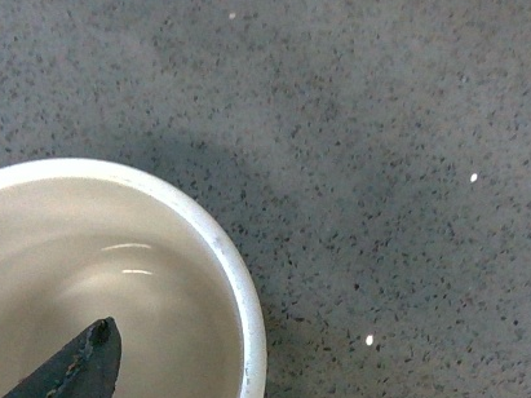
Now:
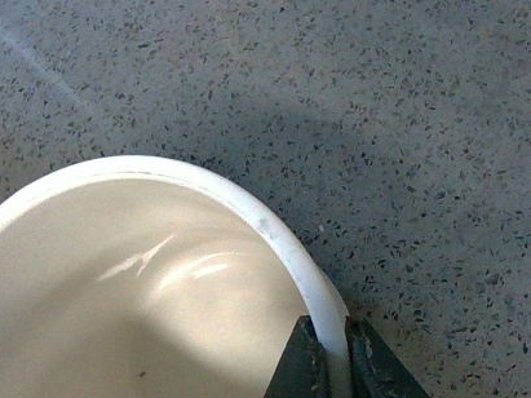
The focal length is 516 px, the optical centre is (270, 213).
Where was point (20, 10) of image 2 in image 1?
out of view
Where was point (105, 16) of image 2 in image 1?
out of view
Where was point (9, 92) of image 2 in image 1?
out of view
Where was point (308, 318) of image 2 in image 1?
on the gripper
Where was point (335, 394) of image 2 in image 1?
on the gripper
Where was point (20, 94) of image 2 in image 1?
out of view
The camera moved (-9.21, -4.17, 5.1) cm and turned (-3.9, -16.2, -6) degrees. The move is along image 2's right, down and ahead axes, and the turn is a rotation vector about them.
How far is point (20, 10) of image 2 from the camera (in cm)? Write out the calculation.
Match in image 1: out of view, so can't triangulate
Depth by eye: about 25.2 cm
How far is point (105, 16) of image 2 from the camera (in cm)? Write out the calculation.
Match in image 1: out of view, so can't triangulate
Depth by eye: about 24.1 cm
